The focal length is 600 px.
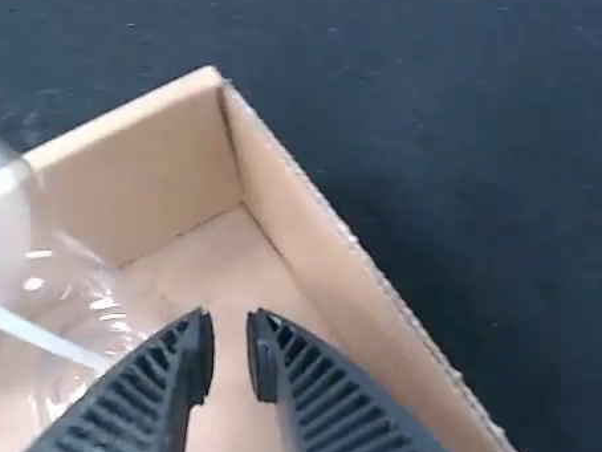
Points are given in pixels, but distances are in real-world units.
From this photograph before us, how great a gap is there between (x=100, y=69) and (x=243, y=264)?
0.303 ft

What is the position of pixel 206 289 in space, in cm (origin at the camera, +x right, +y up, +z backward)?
(-2.8, -1.9, -17.4)

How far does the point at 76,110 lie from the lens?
204 mm

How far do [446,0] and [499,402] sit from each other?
0.14 metres

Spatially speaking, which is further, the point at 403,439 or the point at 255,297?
the point at 255,297

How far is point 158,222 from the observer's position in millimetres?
171

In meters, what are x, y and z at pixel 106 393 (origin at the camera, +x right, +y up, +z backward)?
(-0.032, -0.028, -0.098)

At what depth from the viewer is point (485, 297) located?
0.17 m

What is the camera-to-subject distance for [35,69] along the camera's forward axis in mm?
213

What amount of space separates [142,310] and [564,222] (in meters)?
0.12

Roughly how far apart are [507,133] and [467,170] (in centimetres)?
1.8

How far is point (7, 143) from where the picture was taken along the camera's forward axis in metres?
0.20

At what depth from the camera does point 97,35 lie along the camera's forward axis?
218 millimetres

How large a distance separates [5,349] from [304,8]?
0.15 metres

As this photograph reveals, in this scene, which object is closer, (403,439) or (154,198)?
(403,439)

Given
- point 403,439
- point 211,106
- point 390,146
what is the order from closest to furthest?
point 403,439 → point 211,106 → point 390,146

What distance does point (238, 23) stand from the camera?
0.715 feet

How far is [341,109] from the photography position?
202mm

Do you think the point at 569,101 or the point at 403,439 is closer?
the point at 403,439

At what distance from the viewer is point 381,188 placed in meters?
0.19

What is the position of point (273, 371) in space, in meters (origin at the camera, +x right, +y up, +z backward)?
(-0.005, -0.027, -0.112)

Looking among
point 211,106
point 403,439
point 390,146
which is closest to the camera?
point 403,439
